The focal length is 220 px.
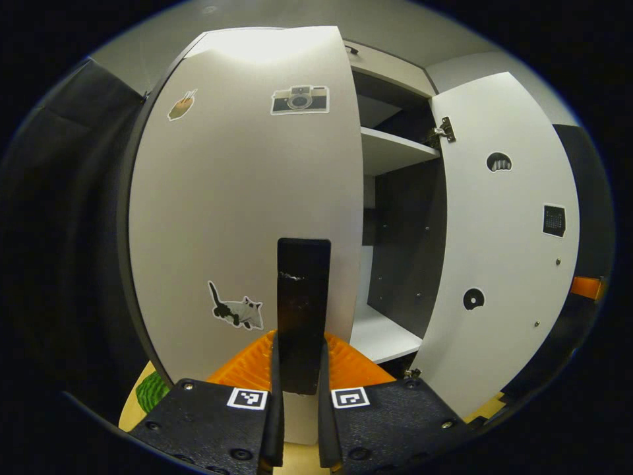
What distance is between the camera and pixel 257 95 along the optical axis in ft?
0.534

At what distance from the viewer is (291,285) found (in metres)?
0.129

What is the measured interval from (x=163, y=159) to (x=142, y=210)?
0.068m

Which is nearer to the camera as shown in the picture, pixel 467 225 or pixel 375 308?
pixel 467 225

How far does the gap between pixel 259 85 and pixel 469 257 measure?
404 millimetres

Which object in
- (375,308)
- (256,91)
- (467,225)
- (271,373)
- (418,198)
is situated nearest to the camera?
(271,373)

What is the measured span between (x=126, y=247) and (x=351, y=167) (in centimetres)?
26.4

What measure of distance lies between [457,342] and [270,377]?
36.9cm

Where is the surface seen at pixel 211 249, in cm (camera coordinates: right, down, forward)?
(-10.0, 1.2, 18.4)

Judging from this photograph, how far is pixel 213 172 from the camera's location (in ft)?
0.578

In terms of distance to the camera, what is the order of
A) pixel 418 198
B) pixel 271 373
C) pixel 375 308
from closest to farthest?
pixel 271 373 < pixel 418 198 < pixel 375 308

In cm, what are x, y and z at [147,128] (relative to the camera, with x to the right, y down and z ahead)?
(-20.4, -15.6, 16.3)

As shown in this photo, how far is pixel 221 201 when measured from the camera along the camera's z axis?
0.587 feet

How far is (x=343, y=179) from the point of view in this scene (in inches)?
6.84

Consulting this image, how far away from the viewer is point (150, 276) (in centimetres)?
18.2

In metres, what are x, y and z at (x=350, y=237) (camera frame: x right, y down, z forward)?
(0.028, 0.000, 0.174)

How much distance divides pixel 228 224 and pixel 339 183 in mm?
108

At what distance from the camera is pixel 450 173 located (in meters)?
0.323

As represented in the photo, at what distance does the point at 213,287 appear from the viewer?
18.7 centimetres

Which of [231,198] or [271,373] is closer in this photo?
[271,373]

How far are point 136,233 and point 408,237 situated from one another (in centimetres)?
50.0

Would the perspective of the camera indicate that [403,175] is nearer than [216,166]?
No

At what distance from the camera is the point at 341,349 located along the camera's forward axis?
11.3 cm
